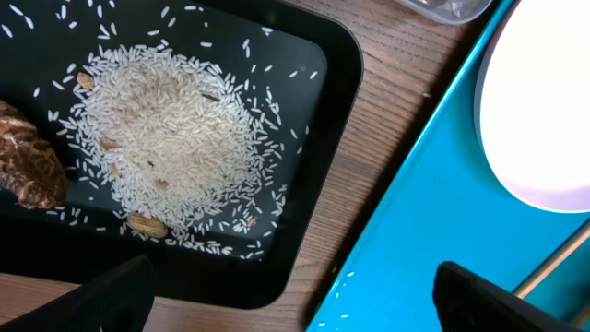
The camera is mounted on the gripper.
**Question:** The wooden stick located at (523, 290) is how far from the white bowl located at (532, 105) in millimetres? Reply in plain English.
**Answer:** In the real scene, the white bowl located at (532, 105) and the wooden stick located at (523, 290) are separated by 178 mm, point to point.

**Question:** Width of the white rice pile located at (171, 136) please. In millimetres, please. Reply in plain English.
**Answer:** Width-wise, the white rice pile located at (171, 136) comes in at 100 mm.

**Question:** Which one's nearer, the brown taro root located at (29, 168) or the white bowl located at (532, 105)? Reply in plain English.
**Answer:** In the comparison between the brown taro root located at (29, 168) and the white bowl located at (532, 105), the closer to the camera is the brown taro root.

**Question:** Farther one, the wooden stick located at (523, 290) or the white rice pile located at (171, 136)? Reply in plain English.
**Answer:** Checking the wooden stick located at (523, 290) against the white rice pile located at (171, 136), the farther from the camera turns out to be the wooden stick.

